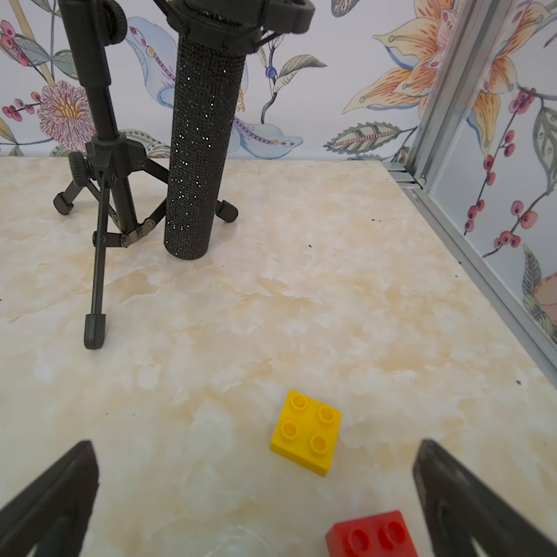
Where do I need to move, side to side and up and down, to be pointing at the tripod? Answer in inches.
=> The offset is 3.5 in to the left and 4.9 in up.
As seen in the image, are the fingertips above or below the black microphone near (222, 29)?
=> The fingertips appear below the black microphone near (222, 29) in the image.
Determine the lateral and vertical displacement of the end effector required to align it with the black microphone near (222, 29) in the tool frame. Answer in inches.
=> 0.7 in to the left and 4.7 in up should do it.
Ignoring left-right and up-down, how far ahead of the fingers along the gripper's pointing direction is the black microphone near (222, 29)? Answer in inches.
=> Roughly 5.4 in.
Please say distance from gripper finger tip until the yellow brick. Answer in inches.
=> roughly 3.7 in
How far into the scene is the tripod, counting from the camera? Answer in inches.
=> Somewhere near 7.4 in.
